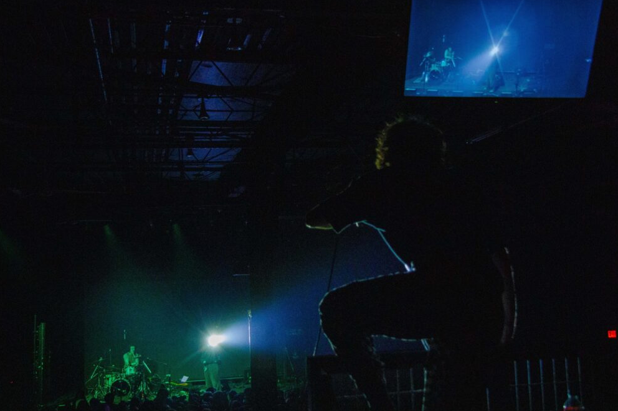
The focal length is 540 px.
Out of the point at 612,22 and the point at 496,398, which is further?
the point at 612,22

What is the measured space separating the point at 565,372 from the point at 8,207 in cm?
1045

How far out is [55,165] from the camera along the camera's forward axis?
10.7 metres

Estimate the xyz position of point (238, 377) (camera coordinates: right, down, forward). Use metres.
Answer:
(-2.15, 5.29, 16.54)

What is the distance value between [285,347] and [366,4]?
40.5ft

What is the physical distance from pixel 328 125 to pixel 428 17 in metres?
5.53

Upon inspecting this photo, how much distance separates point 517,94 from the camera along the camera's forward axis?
359cm

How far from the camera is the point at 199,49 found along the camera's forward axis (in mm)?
5560

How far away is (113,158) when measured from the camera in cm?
1129

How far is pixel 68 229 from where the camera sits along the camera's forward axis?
15.1 metres

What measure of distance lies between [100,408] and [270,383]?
3.20 metres

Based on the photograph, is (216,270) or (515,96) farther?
(216,270)

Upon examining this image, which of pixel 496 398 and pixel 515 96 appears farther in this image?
pixel 515 96

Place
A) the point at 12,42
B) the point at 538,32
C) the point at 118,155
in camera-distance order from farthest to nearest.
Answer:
the point at 118,155 > the point at 12,42 > the point at 538,32

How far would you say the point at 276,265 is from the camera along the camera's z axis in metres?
16.4

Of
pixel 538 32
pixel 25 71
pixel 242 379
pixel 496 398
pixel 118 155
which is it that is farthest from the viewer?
pixel 242 379

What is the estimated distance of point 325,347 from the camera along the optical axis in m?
15.8

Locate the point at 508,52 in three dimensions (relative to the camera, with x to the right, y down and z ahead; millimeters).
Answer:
(1306, -1005, 3559)

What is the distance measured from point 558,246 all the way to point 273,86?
611 centimetres

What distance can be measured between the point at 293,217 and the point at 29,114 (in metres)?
9.15

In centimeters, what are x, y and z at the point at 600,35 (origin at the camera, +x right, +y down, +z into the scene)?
(196, -114, 364)

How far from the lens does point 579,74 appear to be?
3673 mm

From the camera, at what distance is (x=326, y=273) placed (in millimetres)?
16541
